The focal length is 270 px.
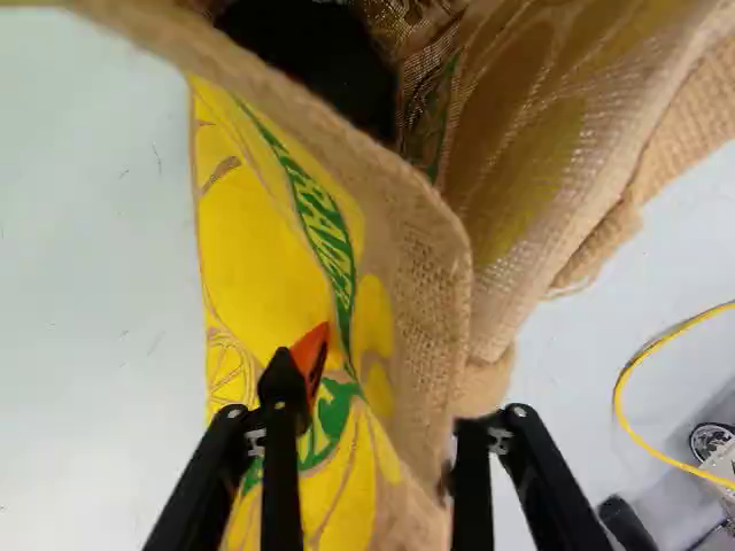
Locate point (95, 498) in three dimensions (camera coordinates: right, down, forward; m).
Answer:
(-0.394, 0.300, 0.364)

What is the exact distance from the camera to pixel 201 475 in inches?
3.67

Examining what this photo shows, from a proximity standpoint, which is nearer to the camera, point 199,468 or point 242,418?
point 199,468

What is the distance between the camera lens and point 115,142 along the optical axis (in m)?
0.252

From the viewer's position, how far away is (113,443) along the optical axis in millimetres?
343

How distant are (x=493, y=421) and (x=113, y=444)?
0.474m

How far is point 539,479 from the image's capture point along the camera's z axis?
0.093 metres

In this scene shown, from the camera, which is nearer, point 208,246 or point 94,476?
point 208,246

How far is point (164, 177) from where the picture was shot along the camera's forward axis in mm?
268

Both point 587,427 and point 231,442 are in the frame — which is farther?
point 587,427

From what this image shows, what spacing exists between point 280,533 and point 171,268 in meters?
0.304

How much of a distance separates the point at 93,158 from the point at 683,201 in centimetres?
72.4

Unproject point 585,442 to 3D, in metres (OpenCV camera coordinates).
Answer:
(0.389, 0.294, 0.502)

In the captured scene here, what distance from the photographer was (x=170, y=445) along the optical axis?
0.357 meters

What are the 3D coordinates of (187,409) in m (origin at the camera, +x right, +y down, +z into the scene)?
(-0.241, 0.158, 0.346)

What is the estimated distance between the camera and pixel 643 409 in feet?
1.651

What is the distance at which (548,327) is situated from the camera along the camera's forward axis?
404 millimetres

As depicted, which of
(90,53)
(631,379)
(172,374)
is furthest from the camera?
(631,379)

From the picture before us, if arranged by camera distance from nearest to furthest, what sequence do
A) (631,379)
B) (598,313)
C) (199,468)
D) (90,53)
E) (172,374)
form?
(199,468) → (90,53) → (172,374) → (598,313) → (631,379)

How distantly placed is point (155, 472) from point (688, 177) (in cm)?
83.7

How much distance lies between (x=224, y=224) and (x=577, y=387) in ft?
1.855

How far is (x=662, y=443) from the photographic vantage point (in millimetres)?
553

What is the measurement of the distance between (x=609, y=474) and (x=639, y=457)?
7.5 cm
